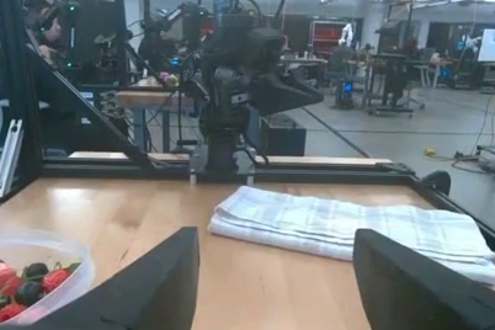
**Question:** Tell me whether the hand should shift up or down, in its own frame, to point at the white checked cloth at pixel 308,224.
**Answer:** It's down in the gripper's frame.

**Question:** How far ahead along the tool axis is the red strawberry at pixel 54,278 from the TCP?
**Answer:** 21.1 cm or so.

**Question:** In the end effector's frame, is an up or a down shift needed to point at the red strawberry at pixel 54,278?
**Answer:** Go down.

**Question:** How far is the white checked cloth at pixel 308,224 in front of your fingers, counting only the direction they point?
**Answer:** Roughly 39.8 cm.

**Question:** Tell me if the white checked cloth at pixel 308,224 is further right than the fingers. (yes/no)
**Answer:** Yes

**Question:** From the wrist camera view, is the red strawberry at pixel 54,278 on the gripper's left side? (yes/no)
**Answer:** Yes

